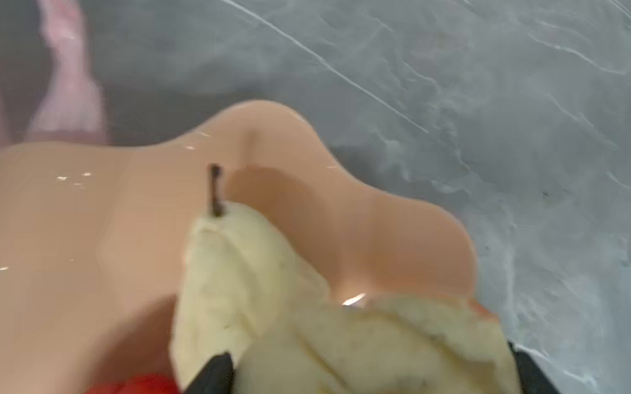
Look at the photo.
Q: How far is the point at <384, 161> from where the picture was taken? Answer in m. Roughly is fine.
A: About 0.25 m.
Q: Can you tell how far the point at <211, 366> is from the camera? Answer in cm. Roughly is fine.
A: 9 cm or so.
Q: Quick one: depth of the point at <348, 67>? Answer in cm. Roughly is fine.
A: 26 cm, roughly.
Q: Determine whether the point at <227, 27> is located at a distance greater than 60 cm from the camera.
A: no
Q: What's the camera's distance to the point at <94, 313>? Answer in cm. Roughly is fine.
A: 21 cm, roughly.
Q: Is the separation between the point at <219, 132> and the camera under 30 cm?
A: yes
